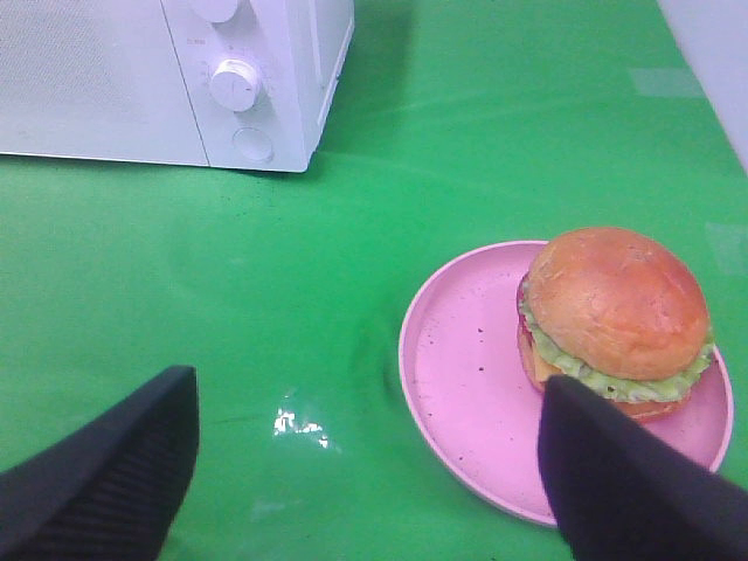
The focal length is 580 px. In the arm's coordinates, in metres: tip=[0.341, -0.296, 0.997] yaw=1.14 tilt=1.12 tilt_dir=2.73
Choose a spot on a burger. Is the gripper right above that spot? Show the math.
Burger: at (616, 321)
Going straight down, the gripper lands: below the image
Gap right in the image ≈ 0.136 m
Gap up in the image ≈ 0.142 m
Image right, in the arm's axes = (cos(yaw), sin(yaw)) = (cos(1.14), sin(1.14)) = (0.418, 0.909)
Image up, in the arm's axes = (-sin(yaw), cos(yaw)) = (-0.909, 0.418)
Move = gap right × image right + gap up × image up = 0.136 × (0.418, 0.909) + 0.142 × (-0.909, 0.418) = (-0.072, 0.183) m
Target = tip + move = (0.341, -0.296) + (-0.072, 0.183) = (0.269, -0.113) m
Distance to move = √((-0.072)² + 0.183²) = 0.197 m
Lined up (within 0.02 m)? 0.197 ≥ 0.02, so no
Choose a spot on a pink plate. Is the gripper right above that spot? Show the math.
Pink plate: at (468, 374)
Going straight down, the gripper lands: below the image
Gap right in the image ≈ 0.065 m
Gap up in the image ≈ 0.168 m
Image right, in the arm's axes = (cos(yaw), sin(yaw)) = (cos(1.14), sin(1.14)) = (0.418, 0.909)
Image up, in the arm's axes = (-sin(yaw), cos(yaw)) = (-0.909, 0.418)
Move = gap right × image right + gap up × image up = 0.065 × (0.418, 0.909) + 0.168 × (-0.909, 0.418) = (-0.126, 0.129) m
Target = tip + move = (0.341, -0.296) + (-0.126, 0.129) = (0.215, -0.167) m
Distance to move = √((-0.126)² + 0.129²) = 0.180 m
Lined up (within 0.02 m)? 0.180 ≥ 0.02, so no
